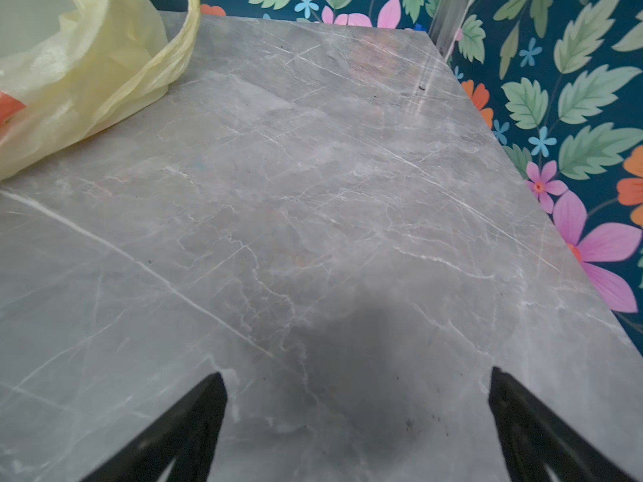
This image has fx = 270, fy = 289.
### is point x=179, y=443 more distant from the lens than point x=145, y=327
No.

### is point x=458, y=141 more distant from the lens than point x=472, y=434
Yes.

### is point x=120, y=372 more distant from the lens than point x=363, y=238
No.

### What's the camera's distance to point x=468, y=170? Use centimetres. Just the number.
26.5

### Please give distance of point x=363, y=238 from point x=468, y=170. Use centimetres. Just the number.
14.6

